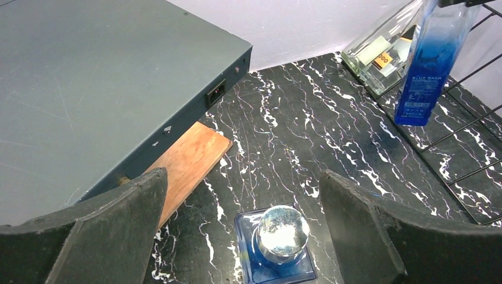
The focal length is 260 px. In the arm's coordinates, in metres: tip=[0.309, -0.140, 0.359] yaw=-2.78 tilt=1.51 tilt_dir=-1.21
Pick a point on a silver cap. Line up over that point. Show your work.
Silver cap: pixel (283, 227)
Where the gripper would land: (242, 217)
Gap right in the image ≈ 0.027 m
Gap up in the image ≈ -0.019 m
Image right, in the arm's axes = (cos(yaw), sin(yaw)) = (cos(-2.78), sin(-2.78)) = (-0.935, -0.354)
Image up, in the arm's axes = (-sin(yaw), cos(yaw)) = (0.354, -0.935)
Move = gap right · image right + gap up · image up = 0.027 · (-0.935, -0.354) + (-0.019) · (0.354, -0.935) = (-0.032, 0.008) m
Goal = tip + move = (0.309, -0.140) + (-0.032, 0.008) = (0.277, -0.132) m
Distance to move = √((-0.032)² + 0.008²) = 0.033 m
Lined up already (within 0.02 m)? 0.033 ≥ 0.02, so no
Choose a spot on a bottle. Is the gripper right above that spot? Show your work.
Bottle: pixel (445, 25)
Where the gripper would land: (242, 217)
Gap right in the image ≈ 0.278 m
Gap up in the image ≈ 0.264 m
Image right, in the arm's axes = (cos(yaw), sin(yaw)) = (cos(-2.78), sin(-2.78)) = (-0.935, -0.354)
Image up, in the arm's axes = (-sin(yaw), cos(yaw)) = (0.354, -0.935)
Move = gap right · image right + gap up · image up = 0.278 · (-0.935, -0.354) + 0.264 · (0.354, -0.935) = (-0.166, -0.345) m
Goal = tip + move = (0.309, -0.140) + (-0.166, -0.345) = (0.143, -0.485) m
Distance to move = √((-0.166)² + (-0.345)²) = 0.383 m
Lined up (within 0.02 m)? 0.383 ≥ 0.02, so no
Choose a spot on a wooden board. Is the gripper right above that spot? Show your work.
Wooden board: pixel (194, 154)
Where the gripper would land: (242, 217)
Gap right in the image ≈ -0.104 m
Gap up in the image ≈ 0.234 m
Image right, in the arm's axes = (cos(yaw), sin(yaw)) = (cos(-2.78), sin(-2.78)) = (-0.935, -0.354)
Image up, in the arm's axes = (-sin(yaw), cos(yaw)) = (0.354, -0.935)
Move = gap right · image right + gap up · image up = -0.104 · (-0.935, -0.354) + 0.234 · (0.354, -0.935) = (0.180, -0.182) m
Goal = tip + move = (0.309, -0.140) + (0.180, -0.182) = (0.489, -0.322) m
Distance to move = √(0.180² + (-0.182)²) = 0.256 m
Lined up (within 0.02 m)? 0.256 ≥ 0.02, so no
